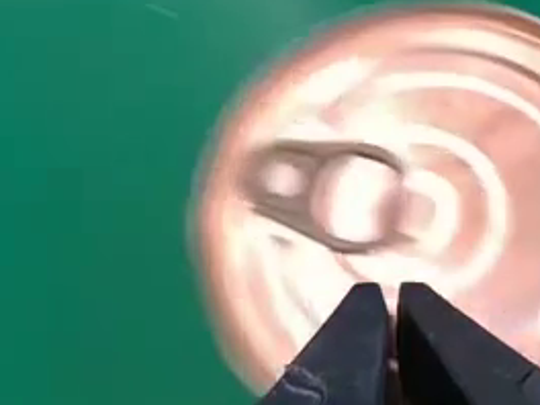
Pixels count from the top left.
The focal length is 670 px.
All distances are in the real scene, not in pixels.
Q: distance from the spot at 444,316 to the spot at 11,144? Roughly is fine.
A: 16 cm
Q: From where this photo was taken, how far away is the spot at 183,162? Roughly is fine.
A: 19 cm
Q: how far away is the spot at 183,162 from the spot at 401,50
Roughly is fine.
A: 8 cm
Q: dist the spot at 461,43 to the spot at 479,262? Roughly is fine.
A: 5 cm
Q: Pick the farther one: the spot at 11,144 or the spot at 444,316.
A: the spot at 11,144
Q: How far back from the lens is the spot at 461,43? Roughly is fine.
A: 14 cm
